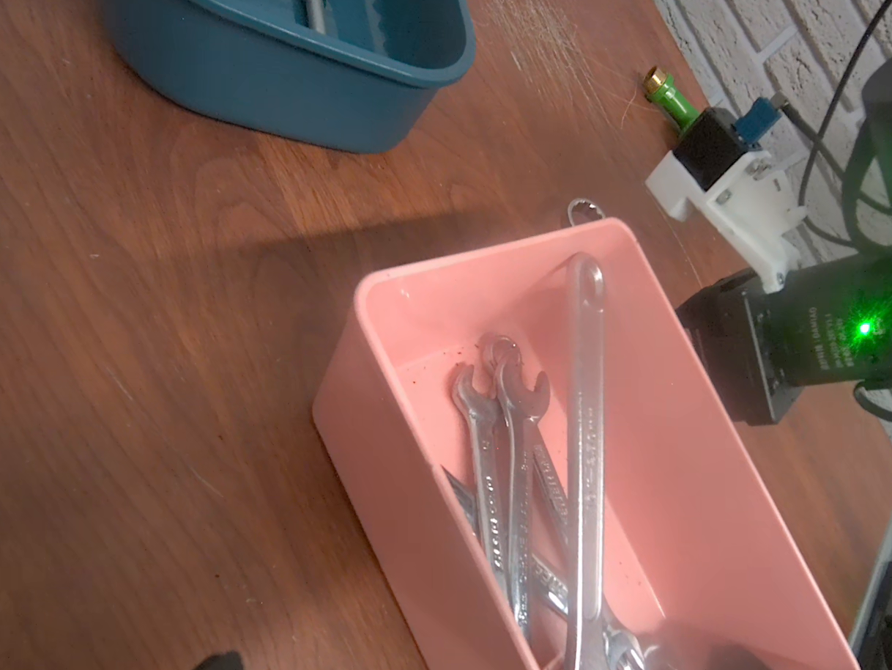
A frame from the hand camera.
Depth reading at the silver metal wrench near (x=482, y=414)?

246 mm

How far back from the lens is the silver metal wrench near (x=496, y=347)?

265 mm

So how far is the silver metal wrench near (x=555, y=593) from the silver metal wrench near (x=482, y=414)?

88 mm

